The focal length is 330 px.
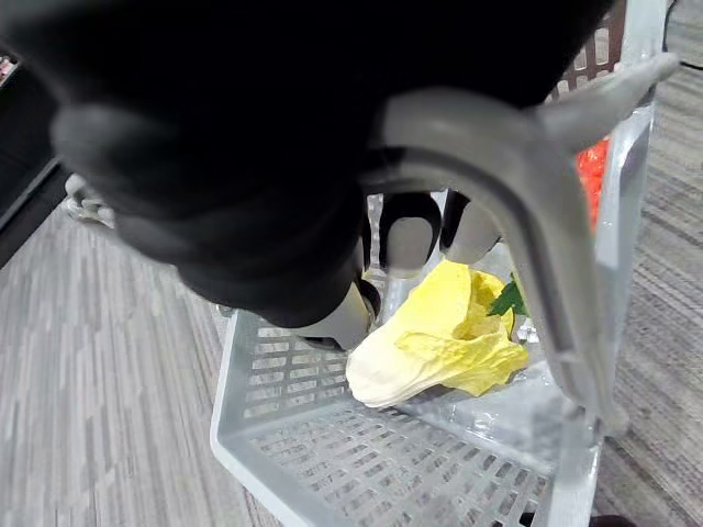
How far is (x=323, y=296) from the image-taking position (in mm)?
82

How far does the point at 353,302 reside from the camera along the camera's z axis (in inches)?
3.62

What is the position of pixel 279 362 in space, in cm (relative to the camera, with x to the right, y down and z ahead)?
(-6.3, 8.6, 33.0)

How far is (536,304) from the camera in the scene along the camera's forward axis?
76 mm

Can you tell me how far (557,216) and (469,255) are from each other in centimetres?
4.7

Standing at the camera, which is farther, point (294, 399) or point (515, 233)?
point (294, 399)

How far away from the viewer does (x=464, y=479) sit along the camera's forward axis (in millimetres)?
263

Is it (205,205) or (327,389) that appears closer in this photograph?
(205,205)

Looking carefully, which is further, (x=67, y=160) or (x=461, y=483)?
(x=461, y=483)

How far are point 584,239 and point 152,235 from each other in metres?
0.080

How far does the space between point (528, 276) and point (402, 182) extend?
0.033 metres

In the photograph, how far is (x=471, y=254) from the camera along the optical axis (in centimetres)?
10.4

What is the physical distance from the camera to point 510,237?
0.215ft

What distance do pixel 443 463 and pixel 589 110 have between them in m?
0.294

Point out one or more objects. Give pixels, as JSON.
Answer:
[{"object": "basket", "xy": [274, 440]}, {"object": "yellow cabbage", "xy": [441, 345]}]

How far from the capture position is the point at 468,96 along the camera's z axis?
2.08 inches

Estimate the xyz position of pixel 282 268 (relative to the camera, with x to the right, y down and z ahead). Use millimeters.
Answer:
(-12, -2, 69)

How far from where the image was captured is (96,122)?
1.74 inches
